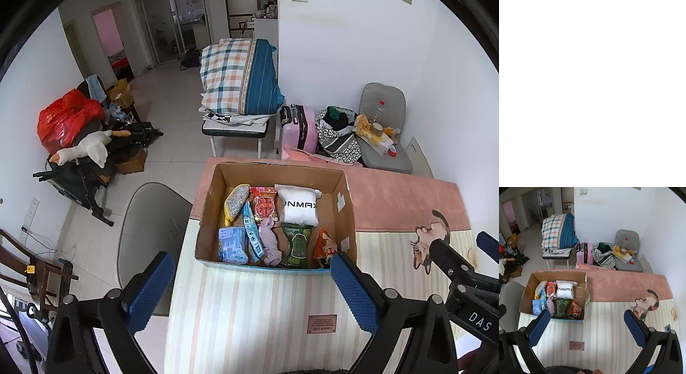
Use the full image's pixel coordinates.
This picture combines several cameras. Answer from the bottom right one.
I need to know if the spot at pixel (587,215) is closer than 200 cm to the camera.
yes
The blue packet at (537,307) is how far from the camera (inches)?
15.5 in
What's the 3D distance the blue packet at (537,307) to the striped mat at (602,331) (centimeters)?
36.9 cm
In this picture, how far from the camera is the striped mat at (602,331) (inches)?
16.1 in
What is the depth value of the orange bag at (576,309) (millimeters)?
406 mm
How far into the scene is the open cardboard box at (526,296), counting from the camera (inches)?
15.3 in
